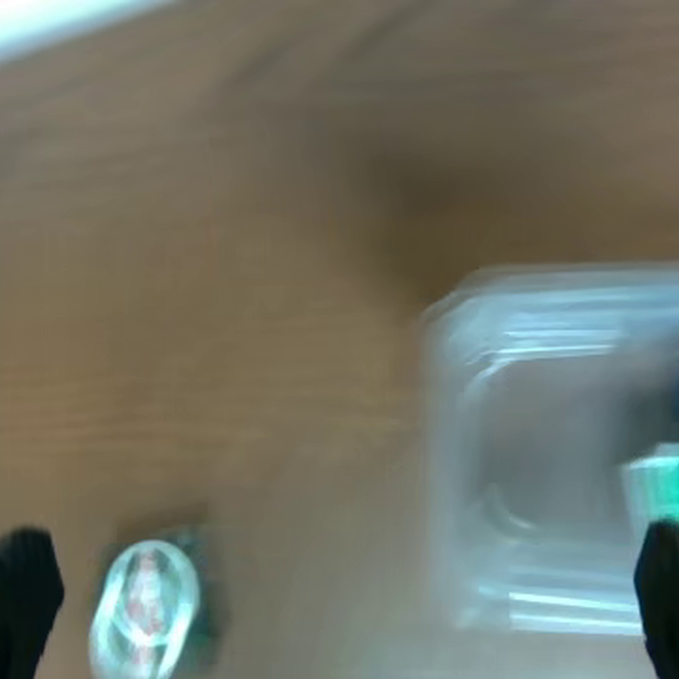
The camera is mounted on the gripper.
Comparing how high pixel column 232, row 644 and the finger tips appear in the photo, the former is lower.
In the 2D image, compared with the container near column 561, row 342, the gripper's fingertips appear lower.
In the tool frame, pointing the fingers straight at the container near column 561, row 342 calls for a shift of 13 cm right and 8 cm down.
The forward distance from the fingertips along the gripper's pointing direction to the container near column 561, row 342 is 23 cm.
